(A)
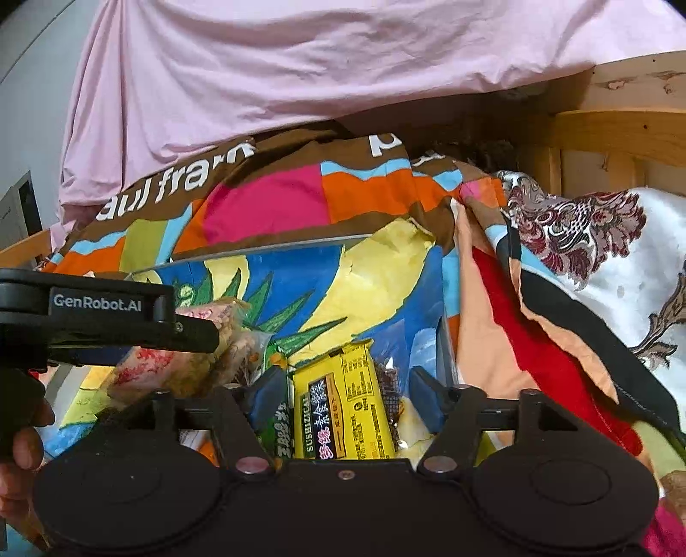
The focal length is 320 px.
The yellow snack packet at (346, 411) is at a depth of 0.149 metres.
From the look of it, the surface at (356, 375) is 0.164 metres from the camera.
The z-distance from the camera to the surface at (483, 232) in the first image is 0.246 metres.
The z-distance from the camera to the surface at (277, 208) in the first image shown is 0.337 metres.
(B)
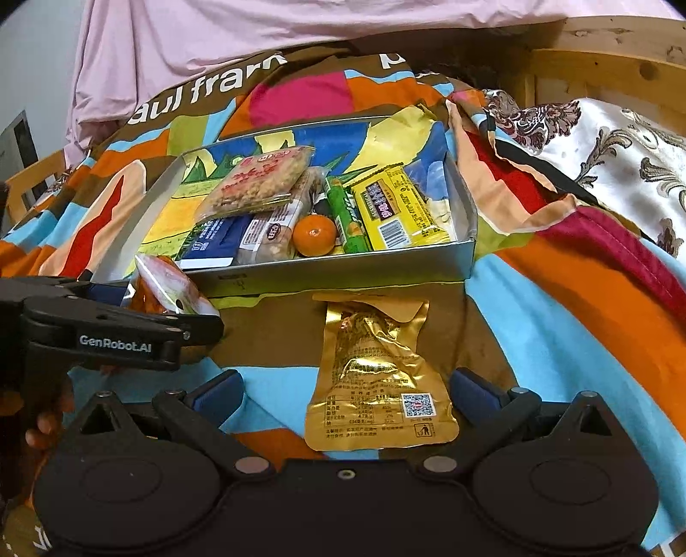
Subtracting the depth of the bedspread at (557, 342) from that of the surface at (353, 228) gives 0.110 metres.
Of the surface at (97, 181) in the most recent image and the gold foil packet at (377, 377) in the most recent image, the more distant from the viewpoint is the surface at (97, 181) in the most recent image.
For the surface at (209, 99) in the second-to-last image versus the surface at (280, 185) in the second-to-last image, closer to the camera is the surface at (280, 185) in the second-to-last image.
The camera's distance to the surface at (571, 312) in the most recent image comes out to 0.124 metres.
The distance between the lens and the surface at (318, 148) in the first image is 0.390 metres.
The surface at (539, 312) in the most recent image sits 0.146 metres from the camera.
